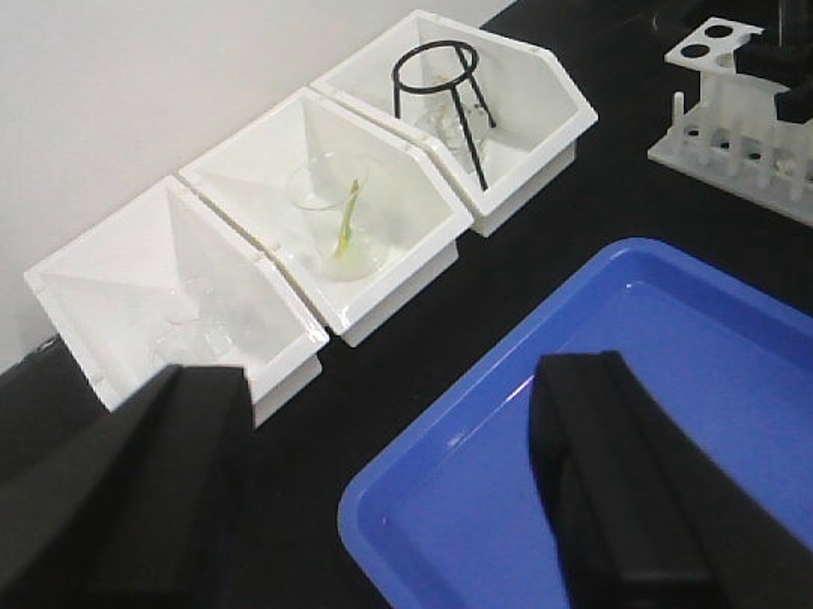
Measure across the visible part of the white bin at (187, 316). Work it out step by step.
Actual span ~ 15.4 cm
Edge pixels: (90, 382), (269, 262)
Span in the image = sqrt((269 - 90)**2 + (382 - 262)**2) = 216 px
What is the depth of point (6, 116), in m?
0.647
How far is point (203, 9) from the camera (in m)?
0.721
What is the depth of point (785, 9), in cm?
51.5
